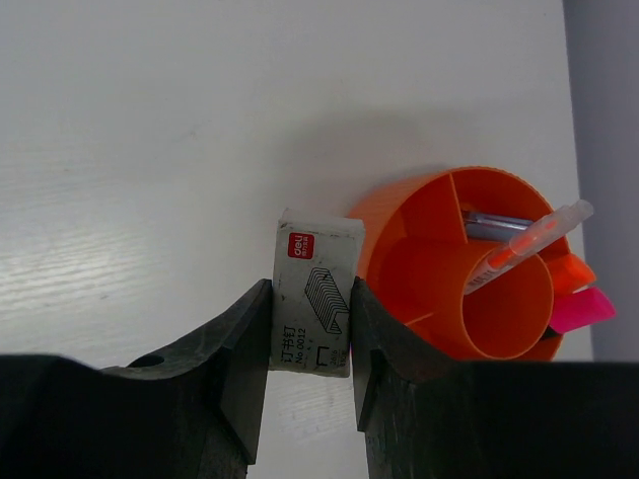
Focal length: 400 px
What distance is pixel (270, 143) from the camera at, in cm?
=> About 28.5 cm.
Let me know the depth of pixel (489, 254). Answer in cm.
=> Depth: 20.5 cm.
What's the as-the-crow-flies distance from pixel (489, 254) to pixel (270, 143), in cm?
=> Estimated: 16.6 cm.
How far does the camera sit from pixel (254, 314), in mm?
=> Maybe 105 mm.
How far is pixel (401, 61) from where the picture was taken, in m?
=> I'd say 0.312 m.
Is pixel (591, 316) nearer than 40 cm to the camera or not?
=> yes
